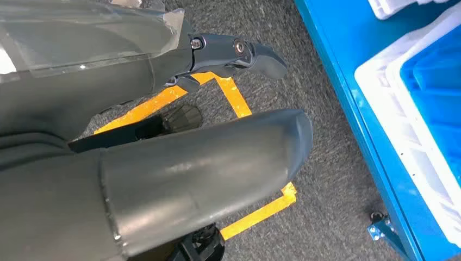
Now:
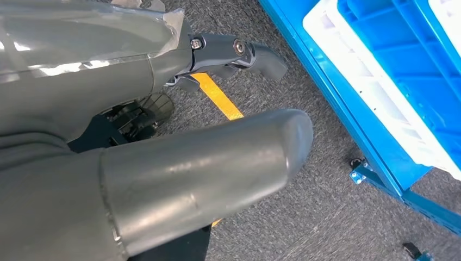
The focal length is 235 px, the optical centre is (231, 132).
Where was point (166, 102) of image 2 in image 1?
[195, 116]
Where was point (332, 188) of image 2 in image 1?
[345, 236]
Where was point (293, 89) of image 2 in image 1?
[325, 128]
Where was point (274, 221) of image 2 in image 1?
[277, 255]
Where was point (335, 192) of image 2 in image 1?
[347, 241]
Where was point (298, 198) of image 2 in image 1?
[307, 238]
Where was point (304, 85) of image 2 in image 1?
[338, 126]
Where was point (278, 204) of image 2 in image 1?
[285, 239]
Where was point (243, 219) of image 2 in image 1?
[246, 246]
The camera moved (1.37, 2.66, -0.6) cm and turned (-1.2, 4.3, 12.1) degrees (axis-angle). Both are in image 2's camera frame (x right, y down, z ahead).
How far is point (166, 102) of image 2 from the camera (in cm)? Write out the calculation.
Match in image 1: (195, 116)
Lens distortion: small
With the camera's turn undone = (195, 116) rotated by (1.2, -4.3, -12.1) degrees = (174, 121)
Disparity in y = 121 - 102 = 19 px
Pixels from centre = 121 - 132 = -11 px
Depth = (focal length * move down - pixels from centre * move ahead) / disparity = (235 * 2.66 - (-11) * (-0.6)) / 19 = (625.1 - 6.6) / 19 = 618.5 / 19 = 32.6 cm
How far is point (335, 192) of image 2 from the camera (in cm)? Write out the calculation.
Match in image 1: (347, 241)
Lens distortion: small
With the camera's turn undone = (347, 241) rotated by (1.2, -4.3, -12.1) degrees = (344, 208)
Disparity in y = 208 - 192 = 16 px
Pixels from centre = 208 - 132 = 76 px
Depth = (focal length * move down - pixels from centre * move ahead) / disparity = (235 * 2.66 - 76 * (-0.6)) / 16 = (625.1 - (-45.6)) / 16 = 670.7 / 16 = 41.9 cm
